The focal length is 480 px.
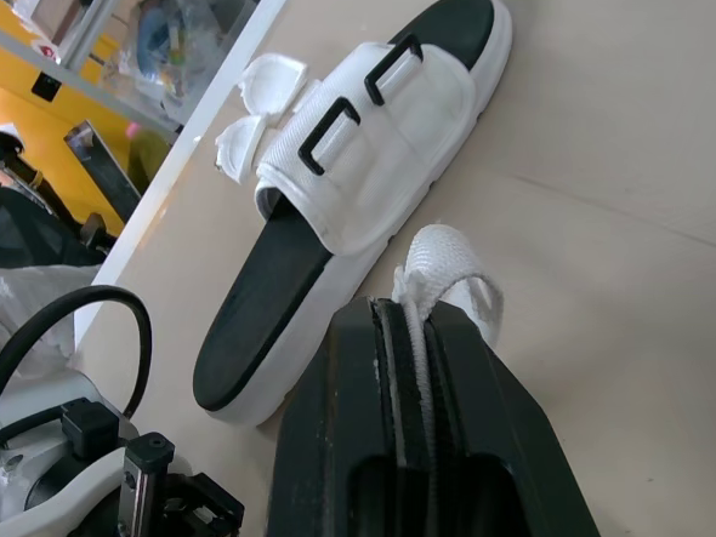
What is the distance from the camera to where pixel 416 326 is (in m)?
0.08

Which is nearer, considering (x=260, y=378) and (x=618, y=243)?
(x=618, y=243)

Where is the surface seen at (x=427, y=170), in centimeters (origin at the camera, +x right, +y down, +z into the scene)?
(3.5, -5.0, 24.0)

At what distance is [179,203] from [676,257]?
19.96 inches

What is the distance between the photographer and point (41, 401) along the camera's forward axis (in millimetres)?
207

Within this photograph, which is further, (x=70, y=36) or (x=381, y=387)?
(x=70, y=36)

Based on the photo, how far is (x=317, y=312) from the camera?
24.6cm

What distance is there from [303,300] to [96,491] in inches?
4.66

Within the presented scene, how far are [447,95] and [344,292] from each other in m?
0.11

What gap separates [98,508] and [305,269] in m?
0.13

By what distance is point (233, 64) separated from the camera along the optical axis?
62.6 cm

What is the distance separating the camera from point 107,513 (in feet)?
0.55

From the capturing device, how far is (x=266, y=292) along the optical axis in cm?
26.6

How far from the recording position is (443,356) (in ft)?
0.23

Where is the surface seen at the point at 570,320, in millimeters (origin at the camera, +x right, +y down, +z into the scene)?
(75, 18, 166)

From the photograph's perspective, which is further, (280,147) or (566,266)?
(280,147)

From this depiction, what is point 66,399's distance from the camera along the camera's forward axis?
0.21 metres
